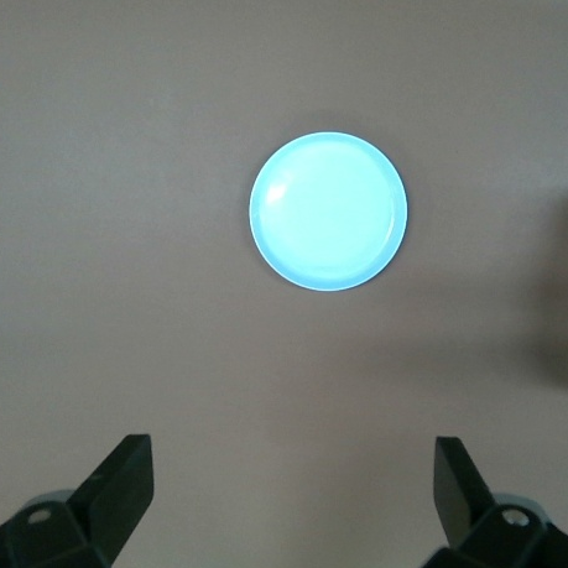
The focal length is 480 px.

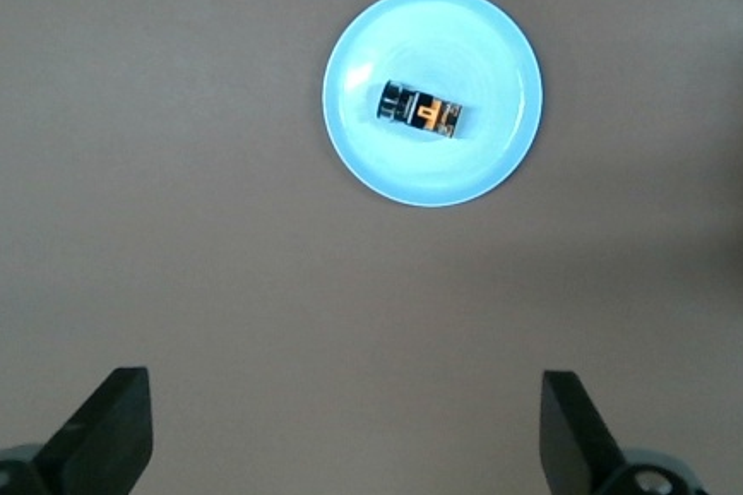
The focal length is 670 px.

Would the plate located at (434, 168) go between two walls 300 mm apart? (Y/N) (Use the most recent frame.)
Y
